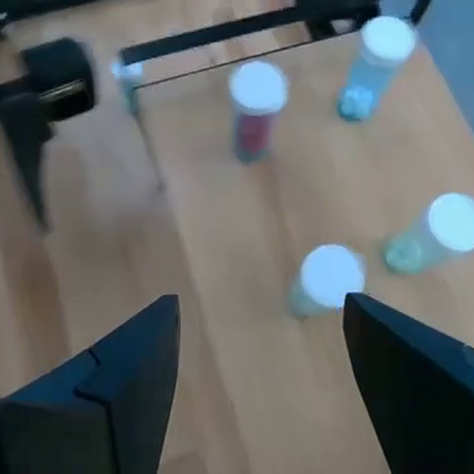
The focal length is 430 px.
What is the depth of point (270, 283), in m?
0.235
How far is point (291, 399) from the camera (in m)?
0.219
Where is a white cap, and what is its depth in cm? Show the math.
Position in the image: (256, 80)
Edges: (229, 88), (286, 88)
Apparent span = 286 - 229 = 57 px
Actual span ≈ 2.7 cm
Depth = focal length × actual span / apparent span = 430 × 2.7 / 57 = 20.4 cm
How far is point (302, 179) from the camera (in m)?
0.254
